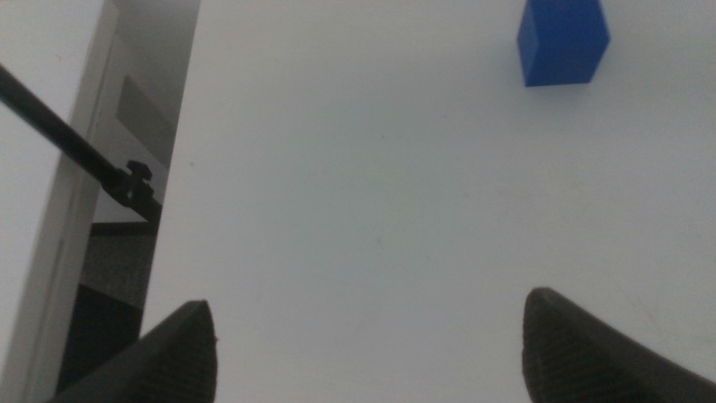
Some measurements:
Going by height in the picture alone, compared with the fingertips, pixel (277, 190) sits higher.
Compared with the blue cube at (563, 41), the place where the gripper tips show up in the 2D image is lower.
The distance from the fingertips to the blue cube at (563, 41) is 31 centimeters.
